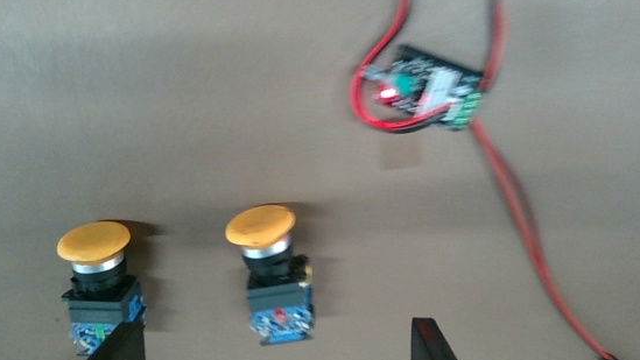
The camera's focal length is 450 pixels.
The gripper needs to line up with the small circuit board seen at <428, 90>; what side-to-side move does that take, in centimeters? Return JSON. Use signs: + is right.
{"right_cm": 7.5}
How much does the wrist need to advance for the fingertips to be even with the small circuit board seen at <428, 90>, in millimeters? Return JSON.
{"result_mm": 89}
